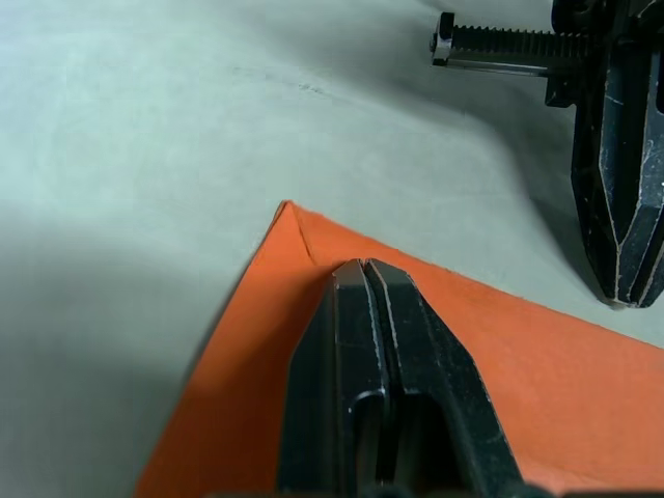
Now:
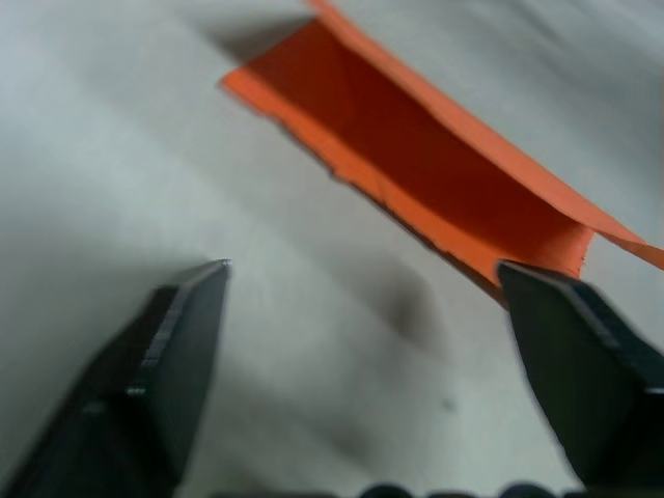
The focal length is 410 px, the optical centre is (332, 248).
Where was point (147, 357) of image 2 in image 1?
on the gripper
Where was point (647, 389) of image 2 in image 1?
on the gripper
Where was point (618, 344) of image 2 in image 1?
on the gripper
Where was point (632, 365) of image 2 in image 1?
on the gripper
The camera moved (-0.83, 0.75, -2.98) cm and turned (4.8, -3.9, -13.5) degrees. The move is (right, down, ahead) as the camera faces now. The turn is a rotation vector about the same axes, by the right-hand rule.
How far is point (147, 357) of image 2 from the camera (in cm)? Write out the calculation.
In image 1: it moves with the camera, so can't triangulate
Depth by eye ≈ 6.2 cm
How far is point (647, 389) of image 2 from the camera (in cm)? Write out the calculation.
In image 1: it moves with the camera, so can't triangulate
Depth by eye ≈ 5.8 cm
